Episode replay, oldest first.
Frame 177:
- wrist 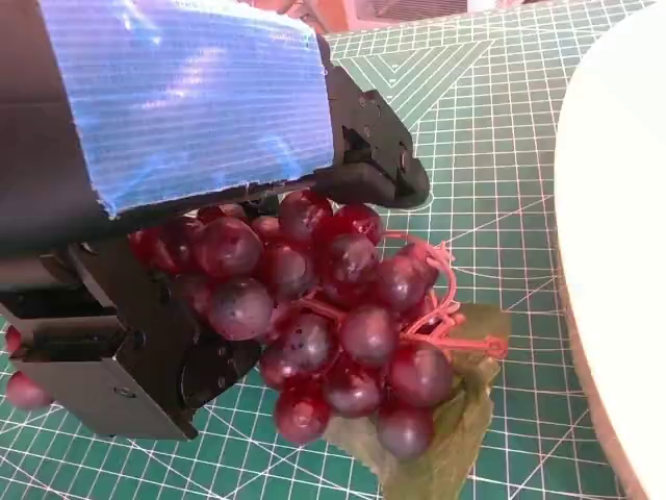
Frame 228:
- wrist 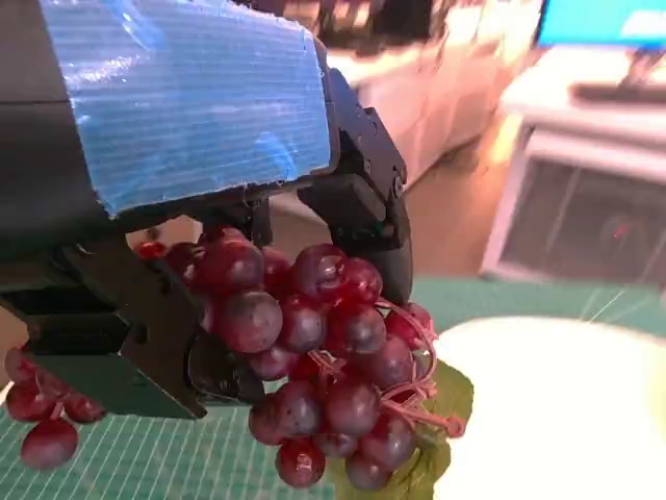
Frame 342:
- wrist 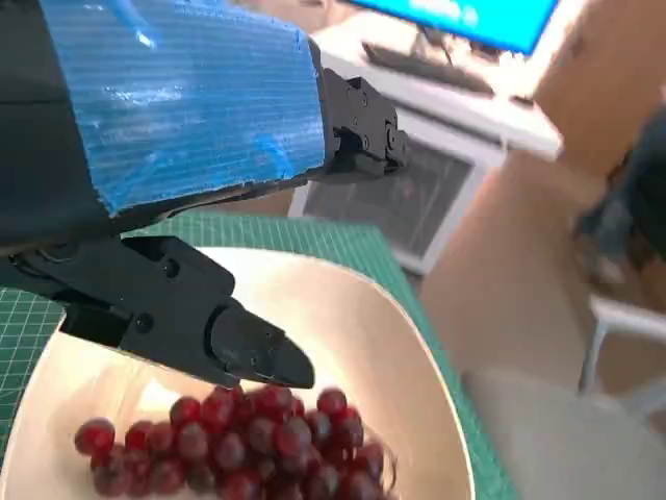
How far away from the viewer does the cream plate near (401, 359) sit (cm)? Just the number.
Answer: 30.3
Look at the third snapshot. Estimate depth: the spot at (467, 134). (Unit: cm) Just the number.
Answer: 118.8
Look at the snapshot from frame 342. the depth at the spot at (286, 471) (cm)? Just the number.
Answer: 21.6
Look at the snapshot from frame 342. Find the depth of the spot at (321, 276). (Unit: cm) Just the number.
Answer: 33.5
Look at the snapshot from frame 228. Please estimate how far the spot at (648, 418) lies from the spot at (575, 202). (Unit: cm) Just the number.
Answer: 119.3
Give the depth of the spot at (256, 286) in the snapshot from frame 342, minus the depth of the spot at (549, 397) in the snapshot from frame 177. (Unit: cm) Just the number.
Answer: 19.9
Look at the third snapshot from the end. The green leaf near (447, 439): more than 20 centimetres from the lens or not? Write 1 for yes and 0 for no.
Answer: 0
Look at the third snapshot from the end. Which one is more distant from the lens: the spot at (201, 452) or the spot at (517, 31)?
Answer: spot at (517, 31)
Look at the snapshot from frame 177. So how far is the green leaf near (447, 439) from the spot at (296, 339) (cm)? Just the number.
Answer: 5.4
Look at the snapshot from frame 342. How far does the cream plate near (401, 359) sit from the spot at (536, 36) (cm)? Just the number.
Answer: 119.5
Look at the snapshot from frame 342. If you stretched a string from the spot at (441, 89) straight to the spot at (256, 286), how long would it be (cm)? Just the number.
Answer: 106.8
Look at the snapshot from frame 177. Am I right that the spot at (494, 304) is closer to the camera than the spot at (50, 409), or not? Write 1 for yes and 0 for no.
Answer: 1
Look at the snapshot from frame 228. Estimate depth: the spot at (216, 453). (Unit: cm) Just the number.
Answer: 27.7
